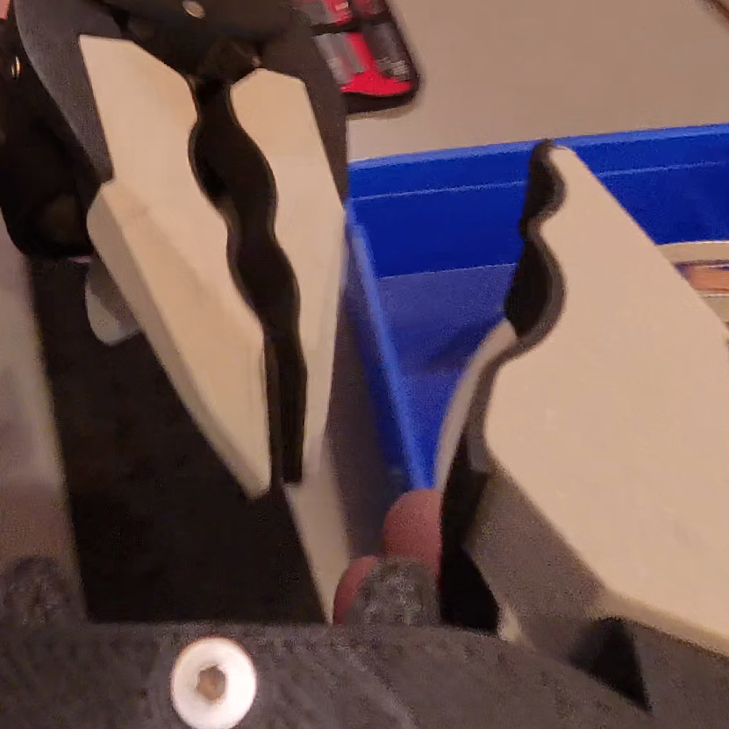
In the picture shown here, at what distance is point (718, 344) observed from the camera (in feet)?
0.31

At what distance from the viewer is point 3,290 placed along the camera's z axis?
37.6cm

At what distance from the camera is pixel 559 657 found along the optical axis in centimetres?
7.7

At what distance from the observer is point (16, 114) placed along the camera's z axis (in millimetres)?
151

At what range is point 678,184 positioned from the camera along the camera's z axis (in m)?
0.40

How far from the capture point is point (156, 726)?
52 millimetres

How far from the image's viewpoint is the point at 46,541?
338mm
